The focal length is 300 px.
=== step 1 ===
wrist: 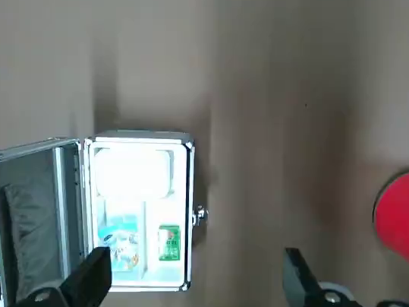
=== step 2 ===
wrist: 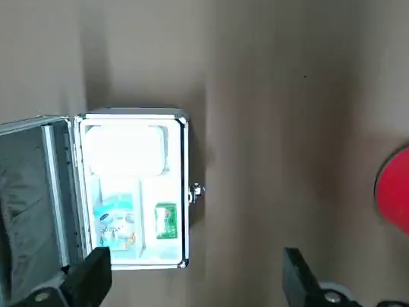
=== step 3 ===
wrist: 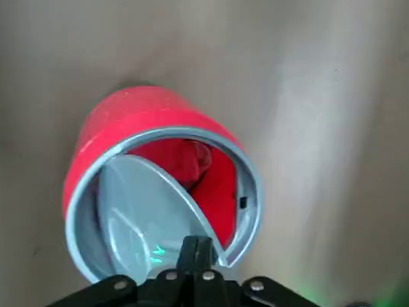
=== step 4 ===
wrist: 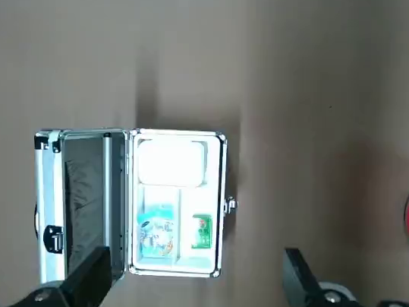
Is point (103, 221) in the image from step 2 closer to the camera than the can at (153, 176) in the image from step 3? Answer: no
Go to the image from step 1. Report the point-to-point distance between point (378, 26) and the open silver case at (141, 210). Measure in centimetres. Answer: 54.7
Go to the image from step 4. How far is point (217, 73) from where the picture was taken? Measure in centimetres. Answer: 59.4
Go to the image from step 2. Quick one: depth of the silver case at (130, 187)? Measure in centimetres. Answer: 47.9
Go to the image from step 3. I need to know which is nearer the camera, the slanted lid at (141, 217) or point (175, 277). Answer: point (175, 277)
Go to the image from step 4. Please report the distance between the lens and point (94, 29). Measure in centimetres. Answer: 59.4
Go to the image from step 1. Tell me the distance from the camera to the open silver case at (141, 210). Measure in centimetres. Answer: 48.7
